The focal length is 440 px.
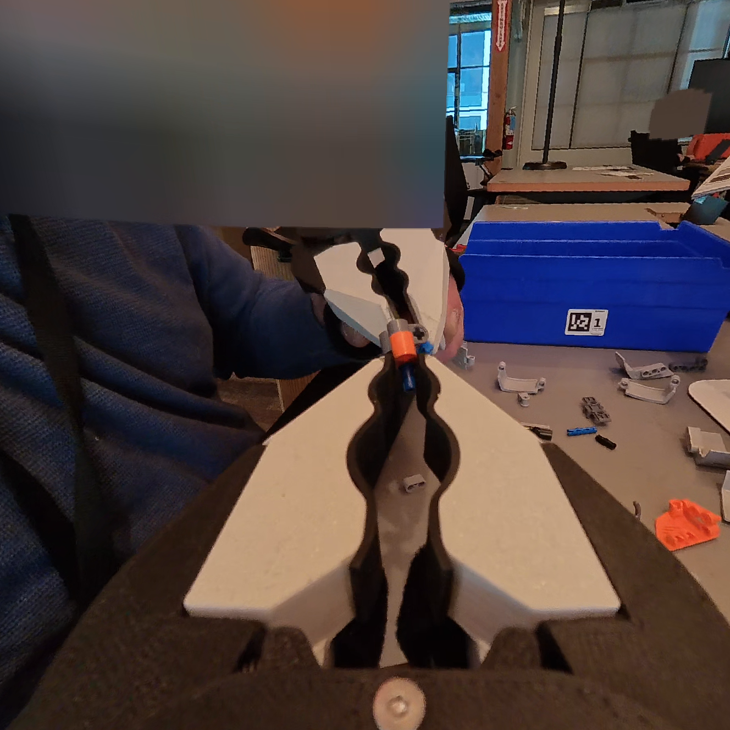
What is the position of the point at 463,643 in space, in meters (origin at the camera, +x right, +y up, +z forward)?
(0.048, -0.134, 0.197)

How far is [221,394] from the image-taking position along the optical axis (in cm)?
187.3

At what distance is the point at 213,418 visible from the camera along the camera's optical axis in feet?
1.12

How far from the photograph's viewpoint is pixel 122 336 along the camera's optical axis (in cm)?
28.1

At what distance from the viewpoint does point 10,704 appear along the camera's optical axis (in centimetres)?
19.7

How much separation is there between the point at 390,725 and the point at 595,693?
0.077 feet

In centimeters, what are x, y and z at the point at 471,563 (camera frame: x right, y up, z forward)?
(1.7, -3.1, 6.6)

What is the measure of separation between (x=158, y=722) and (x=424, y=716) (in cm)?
2.9

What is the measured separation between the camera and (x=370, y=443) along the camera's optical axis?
10.0 centimetres

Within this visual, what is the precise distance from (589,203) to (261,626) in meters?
1.99

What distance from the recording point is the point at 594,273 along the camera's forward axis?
1.428ft

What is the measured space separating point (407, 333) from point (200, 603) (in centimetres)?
10.1

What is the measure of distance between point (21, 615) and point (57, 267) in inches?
6.55

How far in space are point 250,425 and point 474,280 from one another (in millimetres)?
273

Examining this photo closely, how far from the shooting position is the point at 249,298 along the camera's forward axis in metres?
0.44

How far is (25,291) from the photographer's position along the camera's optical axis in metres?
0.22

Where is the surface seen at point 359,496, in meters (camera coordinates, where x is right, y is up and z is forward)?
(-0.001, -0.024, 0.080)

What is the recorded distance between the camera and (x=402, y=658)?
0.643 ft
